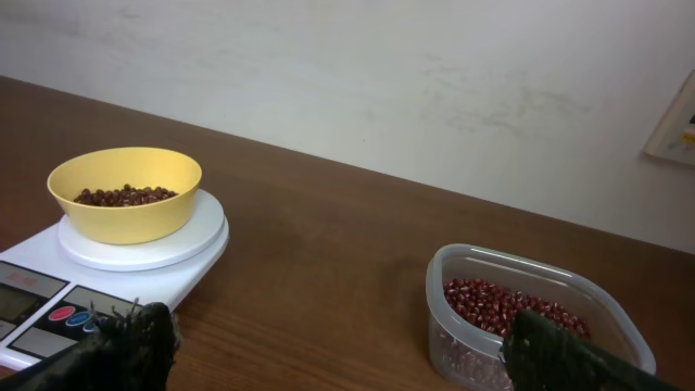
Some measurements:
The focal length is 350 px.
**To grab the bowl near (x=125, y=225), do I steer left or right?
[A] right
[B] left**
[B]

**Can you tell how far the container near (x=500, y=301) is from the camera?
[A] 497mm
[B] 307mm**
[B]

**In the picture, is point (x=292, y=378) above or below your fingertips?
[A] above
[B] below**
[B]

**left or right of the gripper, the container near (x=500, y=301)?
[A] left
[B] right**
[B]

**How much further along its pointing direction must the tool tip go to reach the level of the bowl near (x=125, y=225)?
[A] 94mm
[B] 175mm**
[B]

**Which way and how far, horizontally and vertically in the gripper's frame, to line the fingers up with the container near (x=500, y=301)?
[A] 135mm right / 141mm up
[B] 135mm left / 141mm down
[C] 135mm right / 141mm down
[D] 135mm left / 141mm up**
[C]

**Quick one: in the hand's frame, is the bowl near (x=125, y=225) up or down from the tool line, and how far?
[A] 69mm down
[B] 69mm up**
[A]

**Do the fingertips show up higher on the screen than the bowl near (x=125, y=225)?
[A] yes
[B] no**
[B]

